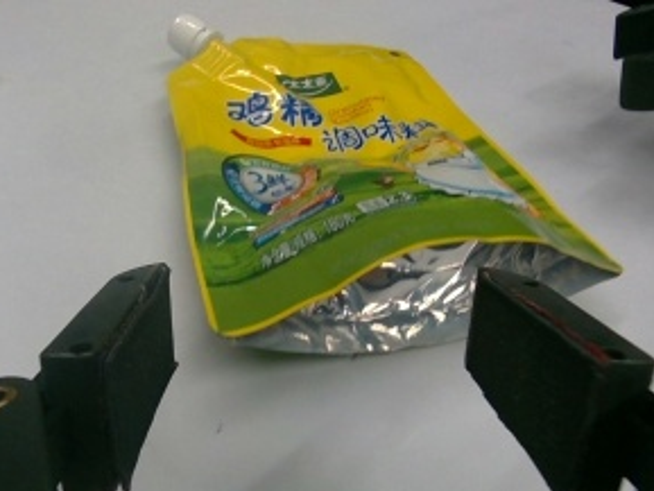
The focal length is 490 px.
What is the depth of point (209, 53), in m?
0.243
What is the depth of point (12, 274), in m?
0.174
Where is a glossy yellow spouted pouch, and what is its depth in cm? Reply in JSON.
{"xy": [358, 197], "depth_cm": 16.3}
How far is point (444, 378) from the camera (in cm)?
16.2
